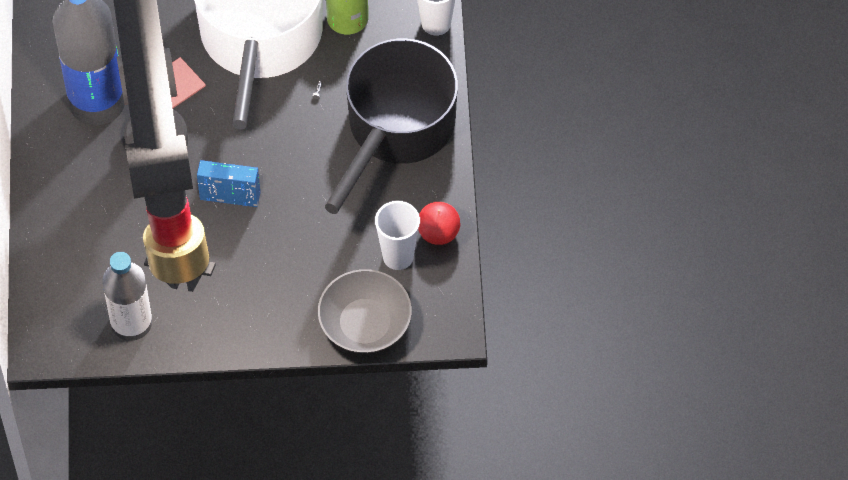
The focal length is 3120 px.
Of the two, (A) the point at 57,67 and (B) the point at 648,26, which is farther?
(B) the point at 648,26

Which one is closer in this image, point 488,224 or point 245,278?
point 245,278

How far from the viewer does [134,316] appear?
4584 millimetres

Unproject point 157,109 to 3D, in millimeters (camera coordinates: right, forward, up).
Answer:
(-354, 4139, 173)

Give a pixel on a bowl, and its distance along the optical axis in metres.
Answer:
[364,310], 4.665 metres

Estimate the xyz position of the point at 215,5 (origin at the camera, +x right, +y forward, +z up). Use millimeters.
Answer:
(-330, 4932, 371)

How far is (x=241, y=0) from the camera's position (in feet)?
16.194

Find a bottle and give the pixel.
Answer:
(127, 298)

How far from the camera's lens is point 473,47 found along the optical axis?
5.928 meters

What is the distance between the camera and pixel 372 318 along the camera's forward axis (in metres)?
4.658

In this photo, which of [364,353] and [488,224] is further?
[488,224]

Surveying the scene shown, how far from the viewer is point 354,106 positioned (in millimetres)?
4839

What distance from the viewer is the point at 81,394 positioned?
557.3 centimetres

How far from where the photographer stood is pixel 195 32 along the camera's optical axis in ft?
16.115

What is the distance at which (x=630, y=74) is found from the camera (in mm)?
5897

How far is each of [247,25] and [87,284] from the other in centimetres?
51.4

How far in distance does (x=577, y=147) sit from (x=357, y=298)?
4.057 ft

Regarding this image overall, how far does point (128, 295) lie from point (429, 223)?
474 millimetres

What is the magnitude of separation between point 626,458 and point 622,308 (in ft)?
0.983
